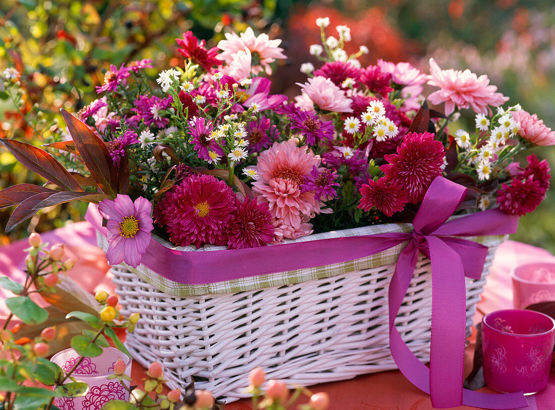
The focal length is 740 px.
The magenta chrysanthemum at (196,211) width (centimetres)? ~7.6 centimetres
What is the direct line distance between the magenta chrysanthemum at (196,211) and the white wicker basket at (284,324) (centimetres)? ~15.4 centimetres
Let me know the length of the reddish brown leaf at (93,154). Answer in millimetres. ~101 millimetres
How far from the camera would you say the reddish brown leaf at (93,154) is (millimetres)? ~738 millimetres
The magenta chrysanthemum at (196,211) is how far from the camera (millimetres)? ~704 millimetres
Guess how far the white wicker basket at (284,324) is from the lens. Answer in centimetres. ~76.0 centimetres
